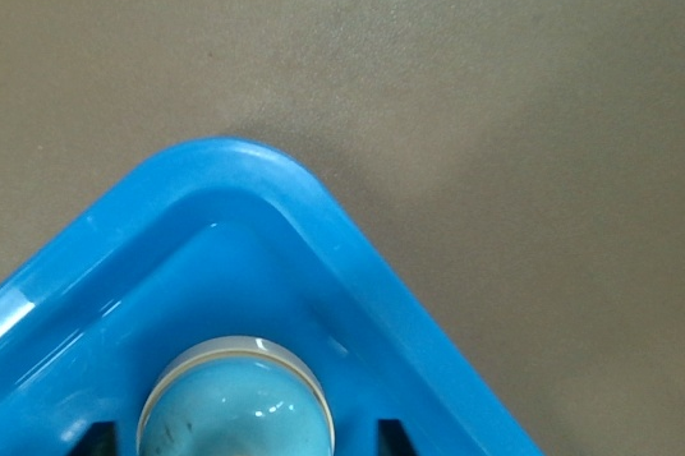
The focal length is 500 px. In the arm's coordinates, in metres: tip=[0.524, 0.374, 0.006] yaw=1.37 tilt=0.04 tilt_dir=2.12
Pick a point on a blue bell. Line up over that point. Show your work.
Blue bell: at (237, 441)
Spot straight below the gripper: (246, 433)
Gap right in the picture: about -0.001 m
Gap up in the picture: about 0.011 m
Picture right, in the arm's axes = (cos(yaw), sin(yaw)) = (cos(1.37), sin(1.37)) = (0.199, 0.980)
Picture up, in the arm's axes = (-sin(yaw), cos(yaw)) = (-0.980, 0.199)
Move = gap right * picture right + gap up * picture up = -0.001 * (0.199, 0.980) + 0.011 * (-0.980, 0.199) = (-0.011, 0.001) m
Target = tip + move = (0.524, 0.374) + (-0.011, 0.001) = (0.513, 0.375) m
Length of the move = sqrt((-0.011)^2 + 0.001^2) = 0.011 m
Lined up before the move (within 0.02 m)? 0.011 < 0.02, so yes
